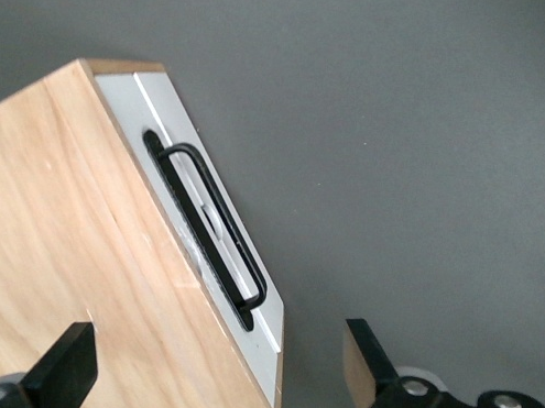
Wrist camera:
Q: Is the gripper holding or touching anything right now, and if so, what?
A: Nothing that can be seen
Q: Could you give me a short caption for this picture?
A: Wooden cabinet with a black handle, seen at a tilt
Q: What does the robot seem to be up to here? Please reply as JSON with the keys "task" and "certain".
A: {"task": "possibly approaching a wooden cabinet to pull its handle", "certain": false}
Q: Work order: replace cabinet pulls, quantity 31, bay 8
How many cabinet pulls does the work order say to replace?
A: 31 cabinet pulls
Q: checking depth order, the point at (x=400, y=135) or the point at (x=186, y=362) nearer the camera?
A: Going with the point at (x=186, y=362).
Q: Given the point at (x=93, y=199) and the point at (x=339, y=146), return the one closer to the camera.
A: Looks like the point at (x=93, y=199).
